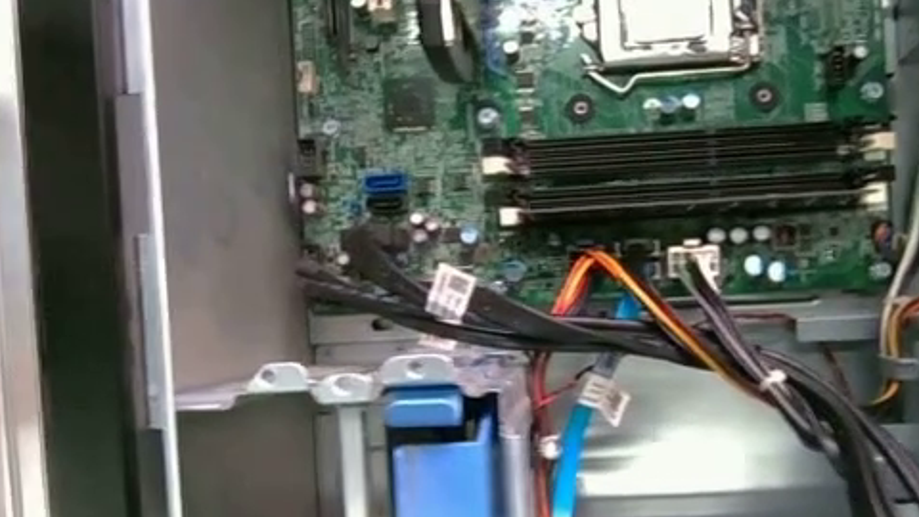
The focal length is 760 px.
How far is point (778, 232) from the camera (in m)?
0.301
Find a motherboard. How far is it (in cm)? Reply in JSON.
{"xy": [561, 56], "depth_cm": 31.2}
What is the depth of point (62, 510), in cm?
16.7
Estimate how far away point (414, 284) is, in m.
0.254
